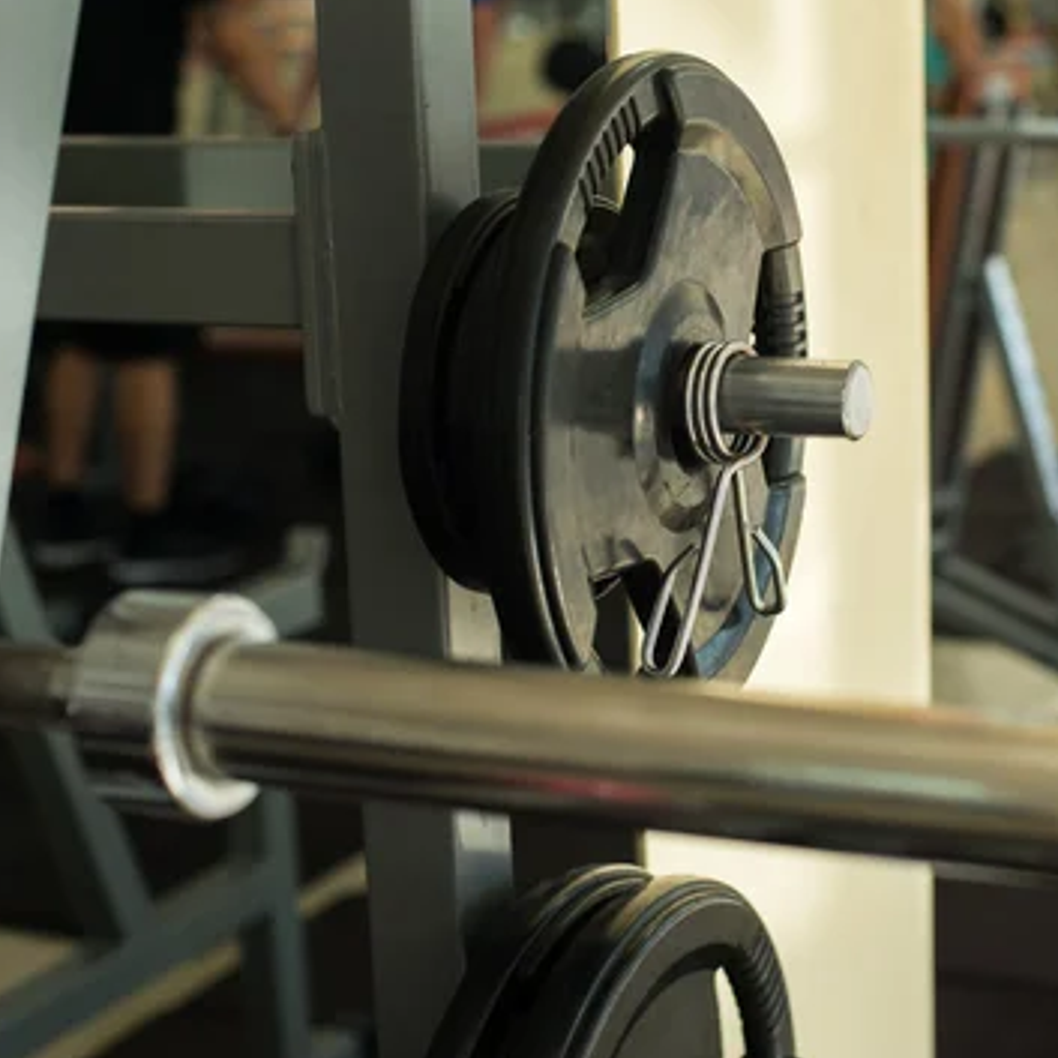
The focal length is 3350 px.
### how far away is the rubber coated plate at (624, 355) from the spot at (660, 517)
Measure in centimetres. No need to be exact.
11 cm

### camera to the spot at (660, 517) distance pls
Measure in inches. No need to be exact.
82 in

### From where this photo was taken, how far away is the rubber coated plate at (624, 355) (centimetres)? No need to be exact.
203 cm

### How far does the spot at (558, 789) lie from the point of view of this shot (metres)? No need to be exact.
1.86 m

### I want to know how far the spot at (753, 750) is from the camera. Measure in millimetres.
1839 mm

